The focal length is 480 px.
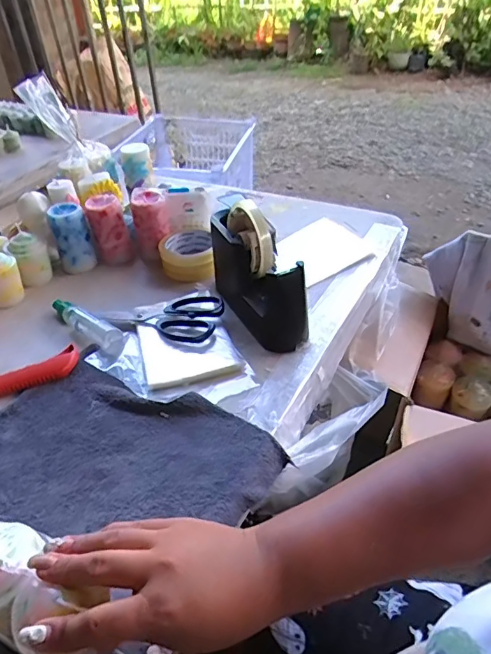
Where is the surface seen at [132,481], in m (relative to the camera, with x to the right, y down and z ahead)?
(-0.101, 0.139, 0.429)

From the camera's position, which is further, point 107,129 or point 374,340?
point 107,129

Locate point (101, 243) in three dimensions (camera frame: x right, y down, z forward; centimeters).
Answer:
(-22.0, -12.8, 73.1)

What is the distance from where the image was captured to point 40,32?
7.602 feet

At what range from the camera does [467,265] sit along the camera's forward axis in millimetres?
729

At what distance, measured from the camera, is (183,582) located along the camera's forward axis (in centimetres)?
27.6

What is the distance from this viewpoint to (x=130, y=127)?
4.418 feet

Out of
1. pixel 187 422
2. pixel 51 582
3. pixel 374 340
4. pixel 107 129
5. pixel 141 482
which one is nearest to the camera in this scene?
pixel 51 582

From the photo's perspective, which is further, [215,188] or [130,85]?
[130,85]

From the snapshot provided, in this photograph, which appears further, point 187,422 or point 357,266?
point 357,266

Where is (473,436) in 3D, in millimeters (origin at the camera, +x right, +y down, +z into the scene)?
(161, 78, 338)

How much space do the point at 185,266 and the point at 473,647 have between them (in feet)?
1.837

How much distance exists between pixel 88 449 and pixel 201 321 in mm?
201

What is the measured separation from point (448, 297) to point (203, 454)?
0.527 m

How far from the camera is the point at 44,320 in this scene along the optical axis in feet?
2.119

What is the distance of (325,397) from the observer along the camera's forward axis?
0.718 meters

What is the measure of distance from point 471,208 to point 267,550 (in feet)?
8.443

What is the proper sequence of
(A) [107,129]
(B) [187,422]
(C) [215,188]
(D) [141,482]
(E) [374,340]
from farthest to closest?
(A) [107,129], (C) [215,188], (E) [374,340], (B) [187,422], (D) [141,482]

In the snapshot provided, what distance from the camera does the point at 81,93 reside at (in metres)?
2.364

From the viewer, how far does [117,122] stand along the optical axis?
4.375ft

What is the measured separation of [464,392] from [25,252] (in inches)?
26.82

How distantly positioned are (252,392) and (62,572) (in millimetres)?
260

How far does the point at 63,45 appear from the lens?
88.92 inches
